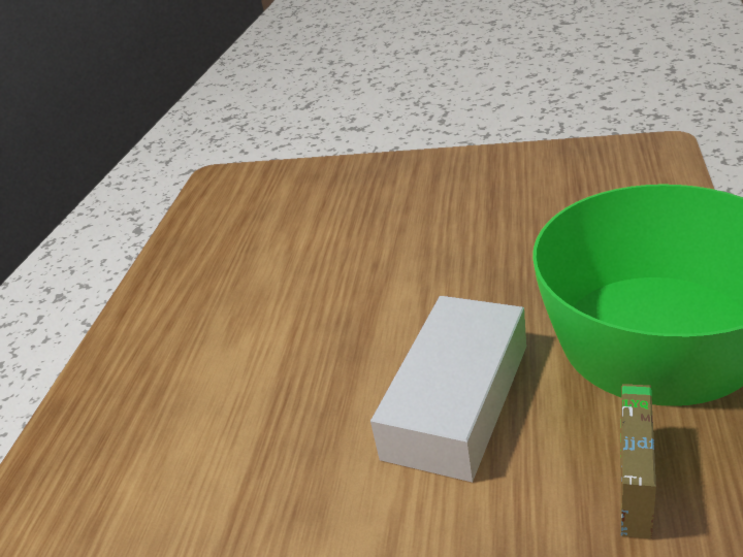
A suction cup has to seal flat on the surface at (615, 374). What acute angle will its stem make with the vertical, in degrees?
Approximately 75 degrees

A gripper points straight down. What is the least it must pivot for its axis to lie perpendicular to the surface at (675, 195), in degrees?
Approximately 83 degrees

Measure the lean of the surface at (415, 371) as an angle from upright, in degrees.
Approximately 90 degrees

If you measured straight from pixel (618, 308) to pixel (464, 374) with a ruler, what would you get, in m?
Approximately 0.12 m

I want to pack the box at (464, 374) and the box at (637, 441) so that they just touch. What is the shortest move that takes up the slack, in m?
Approximately 0.06 m

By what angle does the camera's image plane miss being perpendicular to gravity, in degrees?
Approximately 54 degrees

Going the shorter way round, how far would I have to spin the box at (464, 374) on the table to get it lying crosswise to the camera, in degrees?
Approximately 66 degrees

